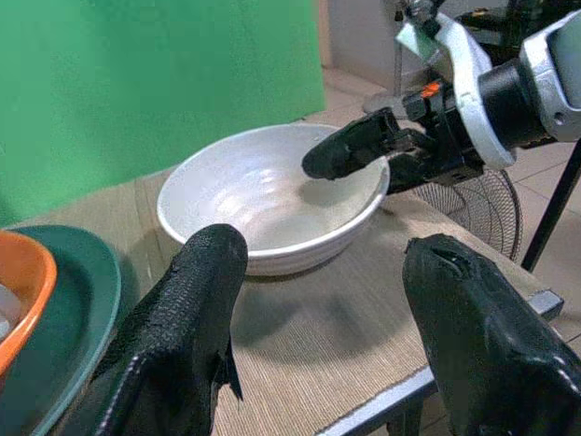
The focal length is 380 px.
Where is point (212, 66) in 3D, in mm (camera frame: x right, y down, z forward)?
(-78, -151, 380)

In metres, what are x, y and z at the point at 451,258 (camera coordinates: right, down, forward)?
(0.034, 0.008, 0.079)

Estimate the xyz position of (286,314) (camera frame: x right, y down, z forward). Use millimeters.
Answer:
(-2, 62, 244)

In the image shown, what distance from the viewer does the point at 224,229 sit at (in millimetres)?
92

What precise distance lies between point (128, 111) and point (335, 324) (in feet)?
0.930

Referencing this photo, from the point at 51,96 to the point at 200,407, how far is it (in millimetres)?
360

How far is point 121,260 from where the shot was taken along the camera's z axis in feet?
1.015

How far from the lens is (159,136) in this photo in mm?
394

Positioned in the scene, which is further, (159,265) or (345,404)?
(159,265)

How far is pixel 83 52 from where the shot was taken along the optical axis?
327mm

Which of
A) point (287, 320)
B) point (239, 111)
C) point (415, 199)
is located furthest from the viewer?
point (239, 111)

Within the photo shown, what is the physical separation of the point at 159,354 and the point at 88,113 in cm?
36.0

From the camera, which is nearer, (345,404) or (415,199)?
(345,404)

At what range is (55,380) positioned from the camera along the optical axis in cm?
19.6

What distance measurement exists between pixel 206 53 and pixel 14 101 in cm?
17.2

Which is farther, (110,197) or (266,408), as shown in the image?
(110,197)

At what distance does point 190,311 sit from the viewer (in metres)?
0.064

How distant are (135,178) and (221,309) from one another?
0.364 metres

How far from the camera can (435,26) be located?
220 mm

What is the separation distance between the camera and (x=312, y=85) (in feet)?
1.452

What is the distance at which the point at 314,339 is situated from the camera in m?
0.228

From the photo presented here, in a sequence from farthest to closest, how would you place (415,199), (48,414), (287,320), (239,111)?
(239,111) → (415,199) → (287,320) → (48,414)

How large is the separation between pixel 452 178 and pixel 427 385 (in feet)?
0.392
